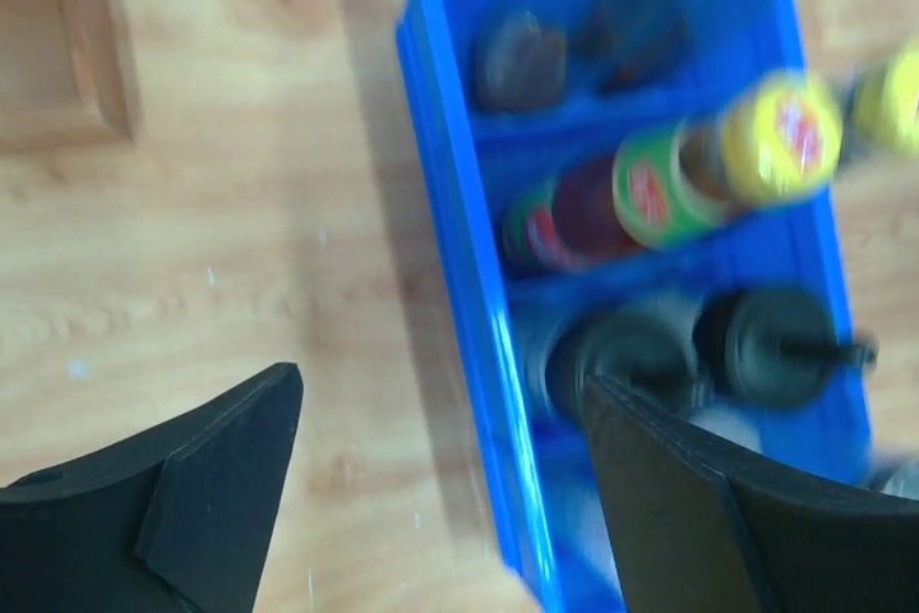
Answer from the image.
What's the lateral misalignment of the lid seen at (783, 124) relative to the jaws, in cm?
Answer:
From here, 9.3 centimeters right.
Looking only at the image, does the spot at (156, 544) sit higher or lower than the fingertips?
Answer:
The spot at (156, 544) is lower in the image.
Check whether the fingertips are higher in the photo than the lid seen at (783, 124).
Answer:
No.
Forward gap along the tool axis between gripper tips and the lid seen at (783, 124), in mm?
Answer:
Looks like 55 millimeters.
